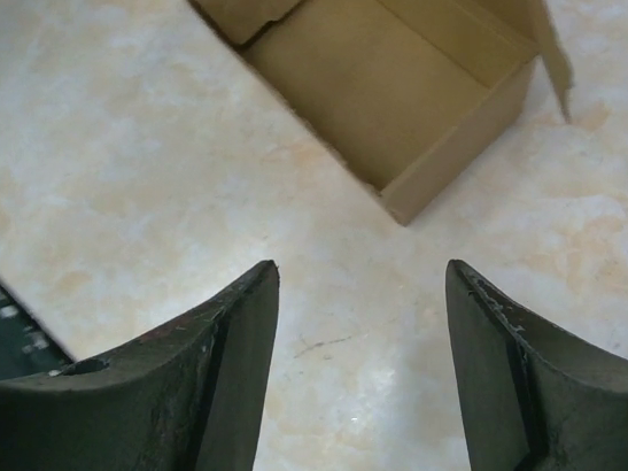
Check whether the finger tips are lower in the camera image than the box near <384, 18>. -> Yes.
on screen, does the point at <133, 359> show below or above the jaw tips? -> In the 2D image, the point at <133, 359> is below the jaw tips.
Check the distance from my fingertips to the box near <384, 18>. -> About 8.3 inches straight-line.
